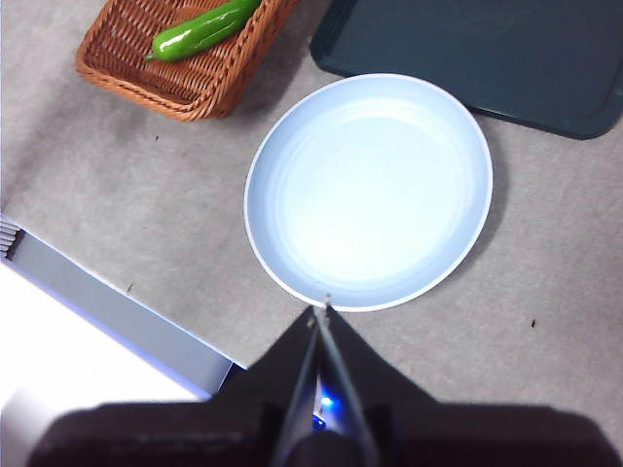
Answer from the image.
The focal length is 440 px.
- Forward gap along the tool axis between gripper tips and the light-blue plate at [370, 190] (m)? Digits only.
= 0.253
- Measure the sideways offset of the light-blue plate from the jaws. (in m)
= 0.043 right
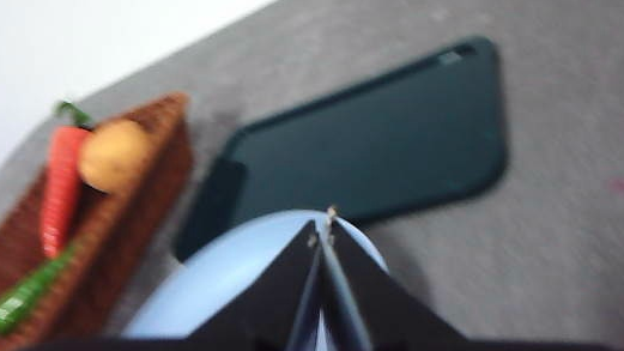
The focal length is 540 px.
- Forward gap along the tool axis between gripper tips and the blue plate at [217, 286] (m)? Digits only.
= 0.198
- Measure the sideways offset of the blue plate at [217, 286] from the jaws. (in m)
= 0.071 left
